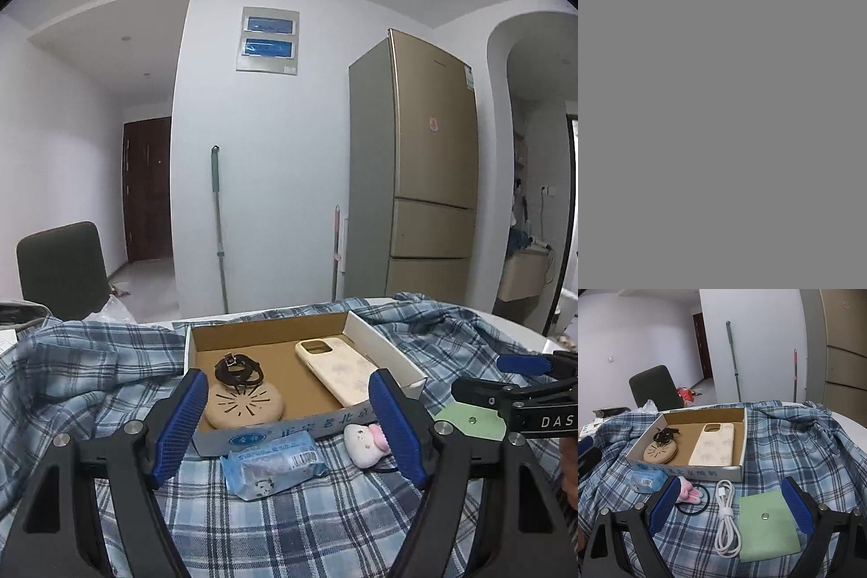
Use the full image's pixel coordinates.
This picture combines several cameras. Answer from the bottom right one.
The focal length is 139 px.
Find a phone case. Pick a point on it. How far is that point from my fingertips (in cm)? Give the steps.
Where the fingertips would meet: pixel (730, 477), depth ~ 12.9 cm
Phone case: pixel (714, 444), depth ~ 26.0 cm
Forward = object depth - fingertip depth = 26.0 - 12.9 = 13.1 cm
Right of the fingertips ~ -2.9 cm
Down from the fingertips ~ -2.7 cm
Straight-line distance = sqrt(forward**2 + right**2 + down**2) = sqrt(13.1**2 + (-2.9)**2 + (-2.7)**2) = 13.7 cm
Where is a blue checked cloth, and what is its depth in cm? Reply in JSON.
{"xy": [786, 447], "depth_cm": 26.2}
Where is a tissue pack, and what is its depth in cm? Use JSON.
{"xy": [647, 480], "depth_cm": 19.4}
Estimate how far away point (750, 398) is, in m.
1.385
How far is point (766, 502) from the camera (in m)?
0.169
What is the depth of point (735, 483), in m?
0.212
